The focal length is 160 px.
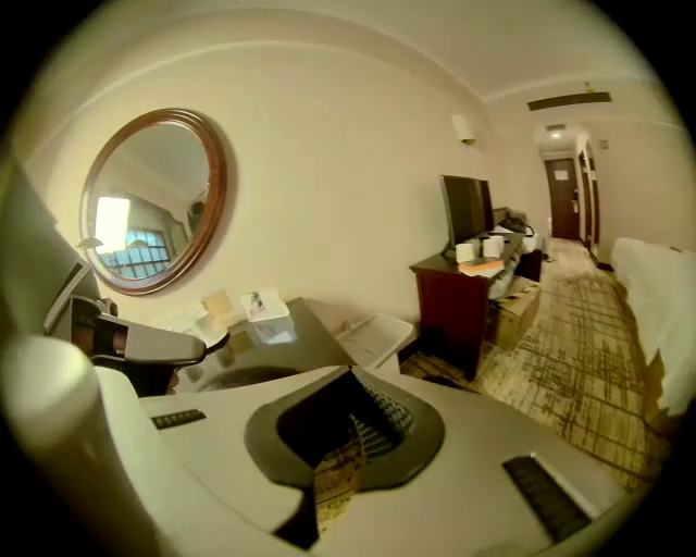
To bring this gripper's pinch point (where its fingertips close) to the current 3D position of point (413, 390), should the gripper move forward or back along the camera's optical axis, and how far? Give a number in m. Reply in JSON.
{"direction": "back", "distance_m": 0.032}

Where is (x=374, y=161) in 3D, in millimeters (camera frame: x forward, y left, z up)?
(744, -133, 624)

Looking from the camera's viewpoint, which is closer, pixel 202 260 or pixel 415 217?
pixel 202 260

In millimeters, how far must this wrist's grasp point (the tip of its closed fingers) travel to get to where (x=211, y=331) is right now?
609

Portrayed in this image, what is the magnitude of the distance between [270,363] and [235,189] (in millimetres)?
624

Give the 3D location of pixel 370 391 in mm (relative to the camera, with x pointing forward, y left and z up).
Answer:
(84, -12, -64)

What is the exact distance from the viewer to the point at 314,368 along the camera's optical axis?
0.30 m

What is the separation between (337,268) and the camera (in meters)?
0.75

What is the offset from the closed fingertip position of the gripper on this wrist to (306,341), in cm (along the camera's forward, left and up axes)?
(28.8, 10.3, -10.1)

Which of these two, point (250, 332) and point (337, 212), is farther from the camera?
point (337, 212)

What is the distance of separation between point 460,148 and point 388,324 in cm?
170.2

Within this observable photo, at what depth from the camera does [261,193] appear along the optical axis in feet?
1.82

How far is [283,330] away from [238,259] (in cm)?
33.8

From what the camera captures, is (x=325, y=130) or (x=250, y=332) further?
(x=325, y=130)

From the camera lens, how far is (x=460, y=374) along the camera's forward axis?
2.743ft

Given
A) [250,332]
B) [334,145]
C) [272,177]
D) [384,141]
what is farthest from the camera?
[384,141]

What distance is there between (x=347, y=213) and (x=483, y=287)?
691 millimetres

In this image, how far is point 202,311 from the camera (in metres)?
0.52

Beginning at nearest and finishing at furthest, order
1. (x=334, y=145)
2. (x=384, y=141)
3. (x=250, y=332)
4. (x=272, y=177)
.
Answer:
(x=250, y=332)
(x=272, y=177)
(x=334, y=145)
(x=384, y=141)

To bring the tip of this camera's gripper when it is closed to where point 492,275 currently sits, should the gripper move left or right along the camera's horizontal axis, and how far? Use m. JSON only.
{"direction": "right", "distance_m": 0.597}

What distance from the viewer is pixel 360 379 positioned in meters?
0.09

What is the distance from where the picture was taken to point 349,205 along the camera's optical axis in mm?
724

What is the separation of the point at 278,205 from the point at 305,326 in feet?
1.58

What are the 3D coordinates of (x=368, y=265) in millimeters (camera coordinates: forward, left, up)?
(816, -94, 73)

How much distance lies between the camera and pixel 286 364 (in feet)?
1.06

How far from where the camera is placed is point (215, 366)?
1.124 ft

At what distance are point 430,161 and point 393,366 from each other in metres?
1.29
